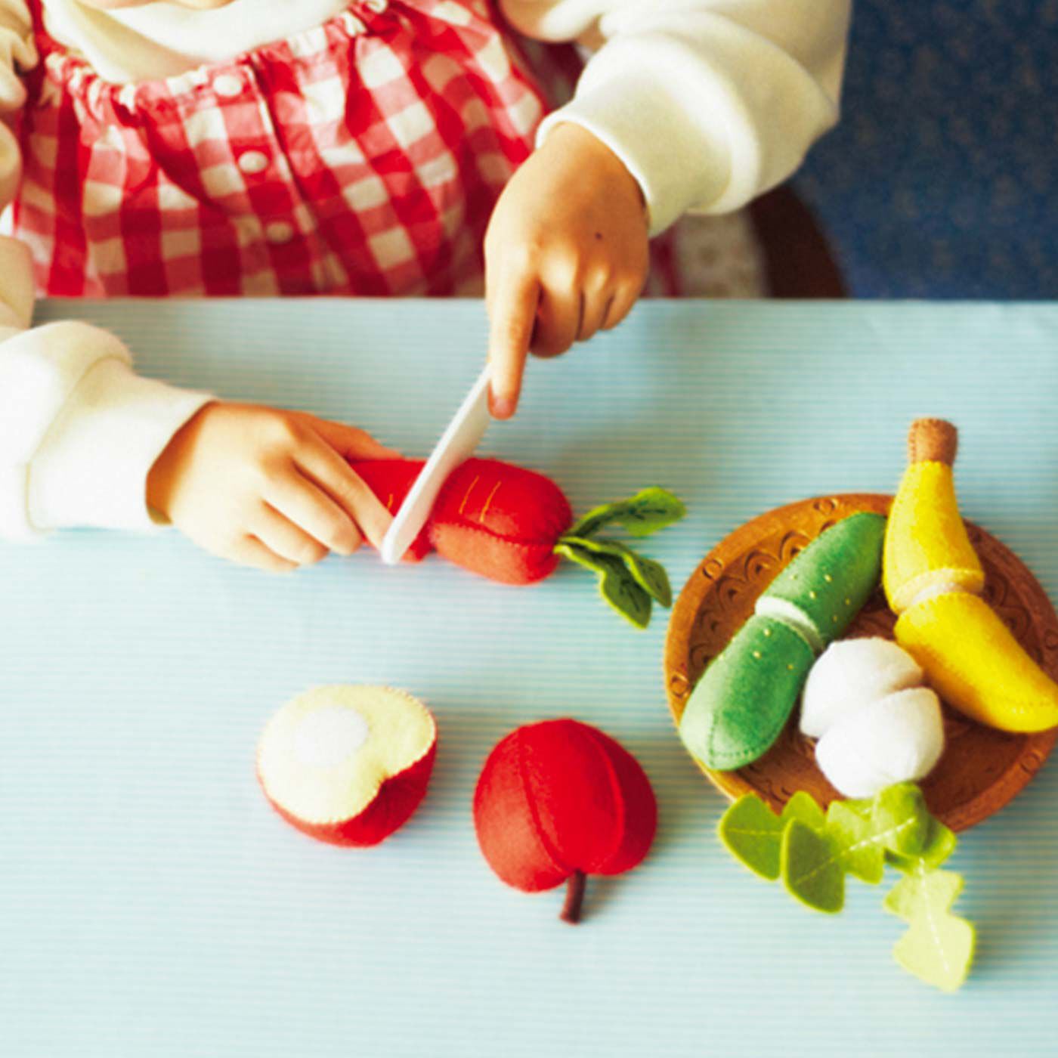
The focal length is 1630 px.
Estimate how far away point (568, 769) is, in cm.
62.2
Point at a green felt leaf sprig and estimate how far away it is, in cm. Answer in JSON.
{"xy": [864, 857], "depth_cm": 59.0}
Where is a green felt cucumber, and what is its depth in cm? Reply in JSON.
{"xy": [781, 645], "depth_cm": 62.6}
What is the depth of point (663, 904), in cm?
64.1
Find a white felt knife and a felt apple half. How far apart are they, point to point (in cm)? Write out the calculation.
White felt knife: pixel (439, 470), depth ≈ 67.3 cm
Felt apple half: pixel (563, 808), depth ≈ 61.4 cm
Gap across the image ≈ 13.9 cm
Depth gap = 67.3 - 61.4 = 5.9 cm
Straight-line distance = sqrt(gap across the image^2 + depth gap^2) = sqrt(13.9^2 + 5.9^2) = 15.1 cm
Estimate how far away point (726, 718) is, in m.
0.613
